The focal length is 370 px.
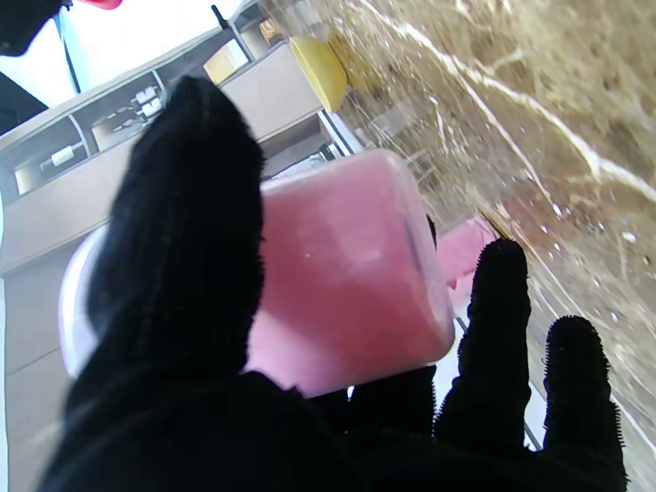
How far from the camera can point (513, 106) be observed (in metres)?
0.167

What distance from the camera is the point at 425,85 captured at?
0.248 m

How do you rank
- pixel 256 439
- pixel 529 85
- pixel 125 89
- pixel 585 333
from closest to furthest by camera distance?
1. pixel 256 439
2. pixel 585 333
3. pixel 529 85
4. pixel 125 89

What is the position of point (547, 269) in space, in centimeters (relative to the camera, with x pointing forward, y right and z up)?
(22.8, 14.2, -1.5)

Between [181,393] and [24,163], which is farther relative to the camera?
[24,163]

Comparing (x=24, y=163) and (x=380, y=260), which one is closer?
(x=380, y=260)

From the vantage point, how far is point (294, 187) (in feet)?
0.309

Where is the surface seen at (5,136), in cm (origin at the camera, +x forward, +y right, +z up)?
(98.8, -77.9, 26.6)

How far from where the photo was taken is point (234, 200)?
6.9 centimetres

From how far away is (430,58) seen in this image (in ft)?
0.722

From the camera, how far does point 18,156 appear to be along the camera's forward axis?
0.996 m

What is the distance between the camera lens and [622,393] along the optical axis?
0.226 m

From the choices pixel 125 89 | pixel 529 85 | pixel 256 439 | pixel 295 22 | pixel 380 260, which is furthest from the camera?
pixel 125 89

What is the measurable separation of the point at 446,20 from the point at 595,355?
0.540 feet

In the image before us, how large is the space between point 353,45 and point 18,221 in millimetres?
960

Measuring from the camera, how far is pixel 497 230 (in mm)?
272

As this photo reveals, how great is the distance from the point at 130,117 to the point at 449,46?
3.404ft

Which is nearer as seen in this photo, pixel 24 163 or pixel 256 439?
pixel 256 439

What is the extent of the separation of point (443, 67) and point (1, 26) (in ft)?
0.763

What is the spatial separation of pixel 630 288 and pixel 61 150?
47.95 inches

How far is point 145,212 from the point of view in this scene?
63 mm

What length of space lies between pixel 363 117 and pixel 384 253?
40.5 cm

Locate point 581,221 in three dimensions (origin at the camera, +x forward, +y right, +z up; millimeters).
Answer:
(166, 121, 12)
